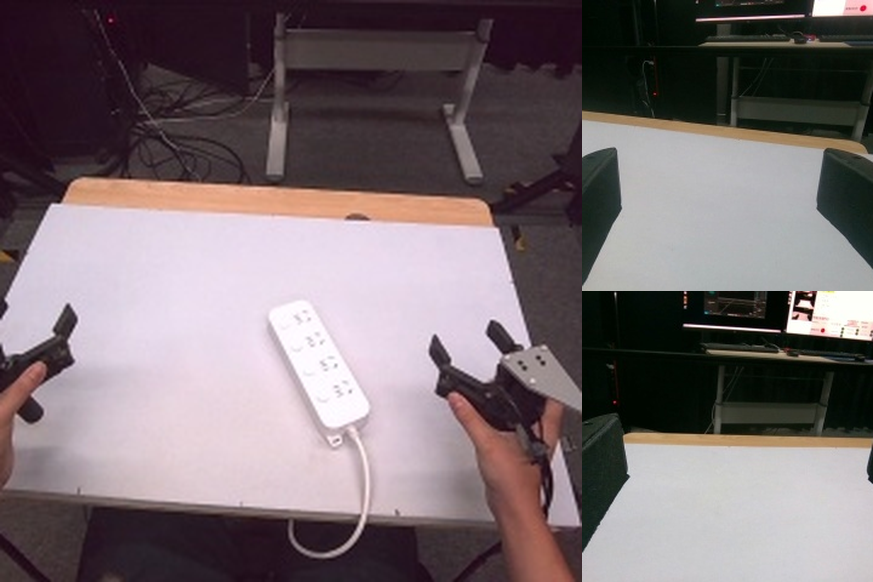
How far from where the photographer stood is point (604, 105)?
62.34 inches

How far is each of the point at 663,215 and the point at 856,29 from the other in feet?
5.607

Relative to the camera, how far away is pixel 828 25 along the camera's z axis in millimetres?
1617

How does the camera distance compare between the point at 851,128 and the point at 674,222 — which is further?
the point at 851,128

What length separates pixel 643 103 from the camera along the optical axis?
6.188 ft

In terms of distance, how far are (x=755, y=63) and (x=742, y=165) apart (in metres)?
1.860

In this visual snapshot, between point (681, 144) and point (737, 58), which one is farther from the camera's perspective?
point (737, 58)

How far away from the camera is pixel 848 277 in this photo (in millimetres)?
213

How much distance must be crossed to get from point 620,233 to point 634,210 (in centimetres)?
3.4

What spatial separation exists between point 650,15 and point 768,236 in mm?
2140

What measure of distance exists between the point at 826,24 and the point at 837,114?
1.738ft

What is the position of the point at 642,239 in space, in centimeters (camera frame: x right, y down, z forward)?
(-7.8, 8.6, 23.2)

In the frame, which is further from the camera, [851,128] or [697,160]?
[851,128]

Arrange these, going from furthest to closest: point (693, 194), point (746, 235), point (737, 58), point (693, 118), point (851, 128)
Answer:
point (693, 118) → point (851, 128) → point (737, 58) → point (693, 194) → point (746, 235)

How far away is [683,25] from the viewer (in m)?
1.951

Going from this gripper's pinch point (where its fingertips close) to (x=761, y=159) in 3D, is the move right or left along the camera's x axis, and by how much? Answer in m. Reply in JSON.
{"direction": "right", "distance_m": 0.055}

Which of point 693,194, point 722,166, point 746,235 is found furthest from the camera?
point 722,166

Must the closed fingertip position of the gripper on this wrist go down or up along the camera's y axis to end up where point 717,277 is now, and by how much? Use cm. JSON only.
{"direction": "down", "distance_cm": 9.4}

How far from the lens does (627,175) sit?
1.082 feet

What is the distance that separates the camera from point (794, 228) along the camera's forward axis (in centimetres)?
25.8

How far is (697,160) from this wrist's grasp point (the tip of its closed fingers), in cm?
26.2

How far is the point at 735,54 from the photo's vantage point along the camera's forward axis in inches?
41.40

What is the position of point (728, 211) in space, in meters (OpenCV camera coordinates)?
(0.000, 0.068, 0.275)

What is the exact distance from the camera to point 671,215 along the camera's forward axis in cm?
26.5

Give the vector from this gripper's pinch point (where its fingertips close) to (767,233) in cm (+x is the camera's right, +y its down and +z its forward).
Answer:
(4.3, 7.5, 13.8)

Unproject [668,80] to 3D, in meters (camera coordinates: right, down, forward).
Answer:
(-0.498, -0.547, 2.174)

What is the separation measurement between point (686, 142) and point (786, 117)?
145.9cm
